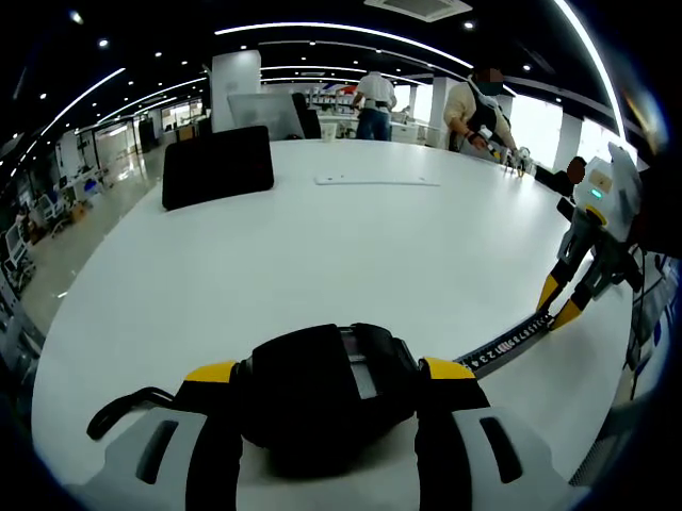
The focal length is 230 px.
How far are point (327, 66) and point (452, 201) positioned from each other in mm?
6565

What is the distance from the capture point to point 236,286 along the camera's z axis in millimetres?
212

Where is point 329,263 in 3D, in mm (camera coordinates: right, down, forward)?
(-8, 5, 250)

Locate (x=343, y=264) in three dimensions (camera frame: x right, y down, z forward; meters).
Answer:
(0.008, 0.006, 0.251)

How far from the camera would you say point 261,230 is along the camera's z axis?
0.297 meters

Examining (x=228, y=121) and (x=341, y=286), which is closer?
(x=341, y=286)

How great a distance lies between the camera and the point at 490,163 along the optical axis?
106.9cm

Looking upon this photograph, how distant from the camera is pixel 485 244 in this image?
0.305 m

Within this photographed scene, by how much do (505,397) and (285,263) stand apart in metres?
0.262

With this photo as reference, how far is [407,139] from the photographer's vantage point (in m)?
3.249

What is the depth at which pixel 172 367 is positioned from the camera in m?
0.133

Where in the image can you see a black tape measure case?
(325,389)

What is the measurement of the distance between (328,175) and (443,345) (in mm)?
434

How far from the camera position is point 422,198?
16.74 inches

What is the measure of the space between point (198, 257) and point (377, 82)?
302.4cm

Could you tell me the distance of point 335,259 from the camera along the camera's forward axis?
0.256 m

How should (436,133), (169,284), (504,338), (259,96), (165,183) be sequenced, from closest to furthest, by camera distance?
(504,338) → (169,284) → (165,183) → (259,96) → (436,133)

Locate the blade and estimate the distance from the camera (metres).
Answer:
[502,346], 0.160 metres

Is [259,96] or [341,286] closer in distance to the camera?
[341,286]
